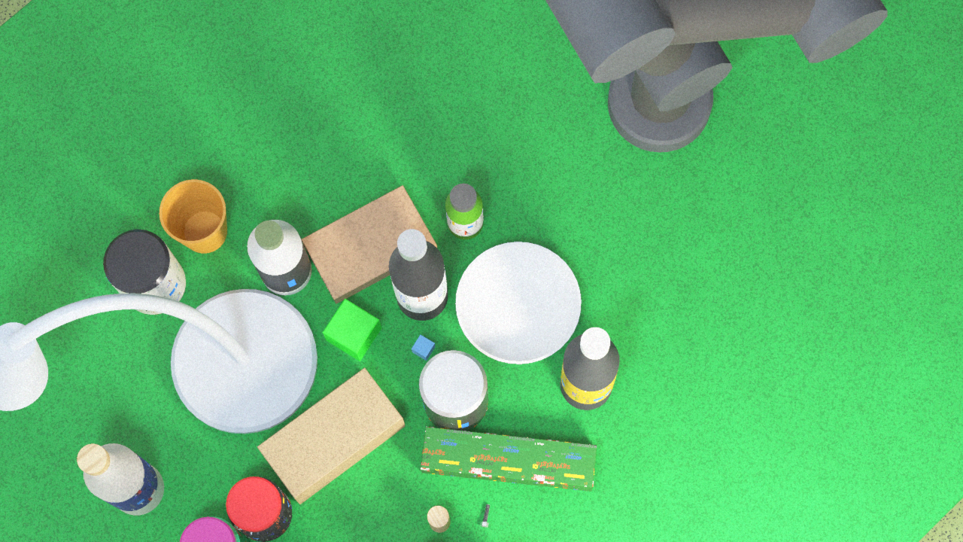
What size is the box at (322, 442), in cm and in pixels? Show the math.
Actual size ≈ 14.6 cm
Opposite edges: (278, 475), (385, 396)
Size in pixels = √((385 − 278)² + (475 − 396)²) = 133 px
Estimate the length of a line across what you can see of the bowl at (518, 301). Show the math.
Actual size ≈ 14.1 cm
Opposite edges: (474, 346), (561, 259)
Size in pixels = √((561 − 474)² + (346 − 259)²) = 123 px
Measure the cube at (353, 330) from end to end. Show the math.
Actual size ≈ 5.4 cm
Opposite edges: (332, 317), (372, 342)
Size in pixels = √((372 − 332)² + (342 − 317)²) = 47 px
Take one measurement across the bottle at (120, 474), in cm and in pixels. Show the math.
Actual size ≈ 5.8 cm
Opposite edges: (103, 500), (135, 453)
Size in pixels = √((135 − 103)² + (500 − 453)²) = 57 px
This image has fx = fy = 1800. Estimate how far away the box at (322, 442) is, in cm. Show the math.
Distance from the camera = focal length × actual size / size in pixels = 1800 × 14.6 / 133 = 197.6 cm
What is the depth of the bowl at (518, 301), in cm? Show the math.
Distance from the camera = focal length × actual size / size in pixels = 1800 × 14.1 / 123 = 206.3 cm
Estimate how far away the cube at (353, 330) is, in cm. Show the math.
Distance from the camera = focal length × actual size / size in pixels = 1800 × 5.4 / 47 = 206.8 cm
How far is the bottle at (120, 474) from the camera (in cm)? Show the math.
Distance from the camera = focal length × actual size / size in pixels = 1800 × 5.8 / 57 = 183.2 cm
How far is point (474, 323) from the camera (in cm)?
206.9
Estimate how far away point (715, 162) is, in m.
2.128
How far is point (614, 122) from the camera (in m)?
2.125
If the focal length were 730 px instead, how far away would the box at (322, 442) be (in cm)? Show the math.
Distance from the camera = focal length × actual size / size in pixels = 730 × 14.6 / 133 = 80.1 cm
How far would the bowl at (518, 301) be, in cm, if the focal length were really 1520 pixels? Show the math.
Distance from the camera = focal length × actual size / size in pixels = 1520 × 14.1 / 123 = 174.2 cm
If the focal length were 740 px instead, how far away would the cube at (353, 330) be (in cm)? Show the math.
Distance from the camera = focal length × actual size / size in pixels = 740 × 5.4 / 47 = 85.0 cm
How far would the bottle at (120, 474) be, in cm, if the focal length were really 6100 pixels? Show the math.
Distance from the camera = focal length × actual size / size in pixels = 6100 × 5.8 / 57 = 620.7 cm
